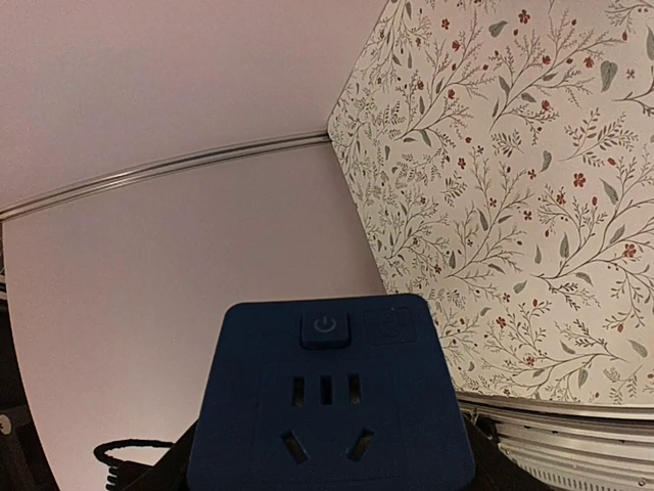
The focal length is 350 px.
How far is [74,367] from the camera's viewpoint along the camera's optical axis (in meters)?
0.632

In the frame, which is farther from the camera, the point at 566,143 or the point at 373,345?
the point at 566,143

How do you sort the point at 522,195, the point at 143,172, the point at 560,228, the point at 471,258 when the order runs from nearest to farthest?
the point at 560,228 < the point at 522,195 < the point at 471,258 < the point at 143,172

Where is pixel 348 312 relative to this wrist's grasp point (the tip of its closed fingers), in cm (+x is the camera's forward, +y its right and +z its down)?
(0.1, 0.4, -3.4)

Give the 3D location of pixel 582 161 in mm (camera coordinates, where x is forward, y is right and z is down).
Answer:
(302, 276, -89)

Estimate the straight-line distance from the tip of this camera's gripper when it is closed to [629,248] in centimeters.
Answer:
36.2

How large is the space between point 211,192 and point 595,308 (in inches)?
32.07

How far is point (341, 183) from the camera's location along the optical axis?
929mm

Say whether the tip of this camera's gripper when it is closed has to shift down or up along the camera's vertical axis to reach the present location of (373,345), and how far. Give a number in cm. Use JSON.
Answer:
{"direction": "up", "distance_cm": 2.7}

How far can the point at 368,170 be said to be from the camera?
29.86 inches

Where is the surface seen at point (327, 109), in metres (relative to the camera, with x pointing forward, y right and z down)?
(0.835, -0.003, -0.335)

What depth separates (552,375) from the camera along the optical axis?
1.304 ft

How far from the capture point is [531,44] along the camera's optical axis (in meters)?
0.311

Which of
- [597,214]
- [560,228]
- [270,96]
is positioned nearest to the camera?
[597,214]

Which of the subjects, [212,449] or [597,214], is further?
[597,214]

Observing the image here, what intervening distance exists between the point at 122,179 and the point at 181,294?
1.076ft

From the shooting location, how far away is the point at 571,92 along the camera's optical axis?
0.288 meters

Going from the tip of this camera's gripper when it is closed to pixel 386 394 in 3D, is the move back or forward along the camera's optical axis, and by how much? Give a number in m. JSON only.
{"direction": "back", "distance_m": 0.021}

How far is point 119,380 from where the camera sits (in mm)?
658

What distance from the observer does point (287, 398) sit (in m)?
0.073

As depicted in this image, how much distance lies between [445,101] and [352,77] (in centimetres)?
30.0

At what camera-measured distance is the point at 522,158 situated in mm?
381

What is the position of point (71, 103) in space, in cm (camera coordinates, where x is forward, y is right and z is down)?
(47.5, -46.4, -25.1)

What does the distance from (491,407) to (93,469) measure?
0.872 m

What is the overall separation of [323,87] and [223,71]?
0.245m

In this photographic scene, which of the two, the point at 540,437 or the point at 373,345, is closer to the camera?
the point at 373,345
